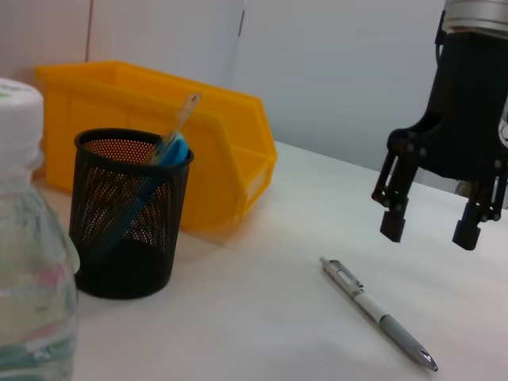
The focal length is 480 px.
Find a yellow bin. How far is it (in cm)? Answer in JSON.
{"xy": [226, 132], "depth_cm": 42.3}
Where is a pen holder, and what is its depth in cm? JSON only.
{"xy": [128, 200], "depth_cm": 32.0}
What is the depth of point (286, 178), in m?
0.689
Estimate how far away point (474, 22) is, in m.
0.277
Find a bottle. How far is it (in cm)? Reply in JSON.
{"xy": [37, 287], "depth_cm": 13.7}
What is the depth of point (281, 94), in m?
0.913
